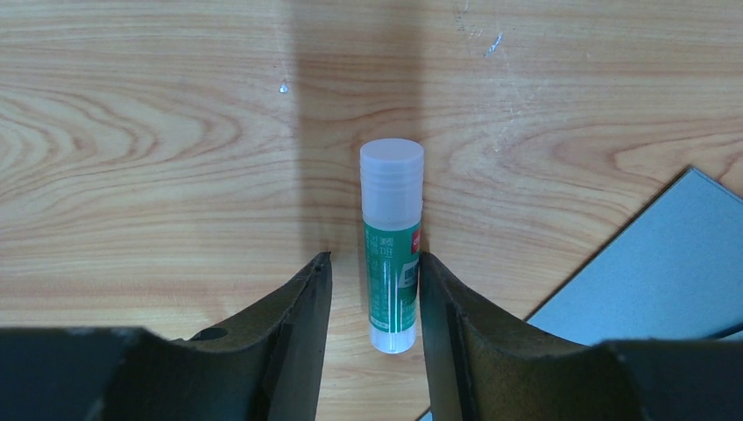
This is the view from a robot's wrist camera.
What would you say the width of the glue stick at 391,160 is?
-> 1.8 cm
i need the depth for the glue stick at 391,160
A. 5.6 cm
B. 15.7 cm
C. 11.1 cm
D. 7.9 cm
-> C
